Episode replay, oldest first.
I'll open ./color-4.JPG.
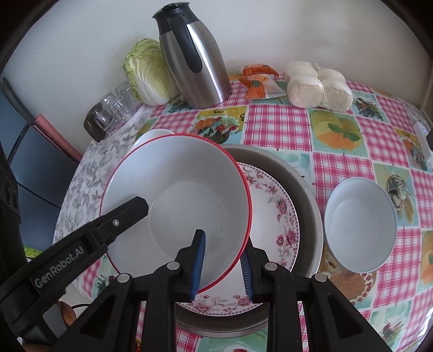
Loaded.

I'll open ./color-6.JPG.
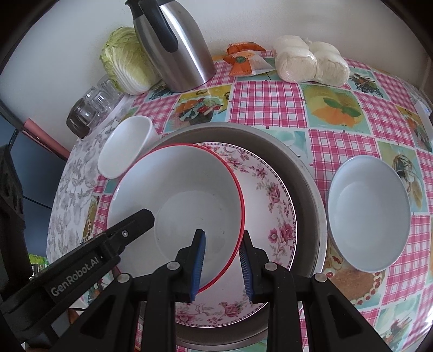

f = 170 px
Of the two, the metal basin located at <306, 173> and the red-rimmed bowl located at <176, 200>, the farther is the red-rimmed bowl.
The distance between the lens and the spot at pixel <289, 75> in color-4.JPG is 27 cm.
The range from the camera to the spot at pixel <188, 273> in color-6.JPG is 8 cm.
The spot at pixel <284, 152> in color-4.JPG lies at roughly 26 cm from the camera.
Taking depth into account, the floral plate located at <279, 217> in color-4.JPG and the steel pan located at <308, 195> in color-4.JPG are 4 cm apart.
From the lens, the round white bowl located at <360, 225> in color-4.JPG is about 16 cm away.
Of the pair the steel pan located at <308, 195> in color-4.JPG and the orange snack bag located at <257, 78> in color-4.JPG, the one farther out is the orange snack bag.
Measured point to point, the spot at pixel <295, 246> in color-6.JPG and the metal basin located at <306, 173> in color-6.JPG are 6 cm apart.
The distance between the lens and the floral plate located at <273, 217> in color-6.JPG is 14 cm.
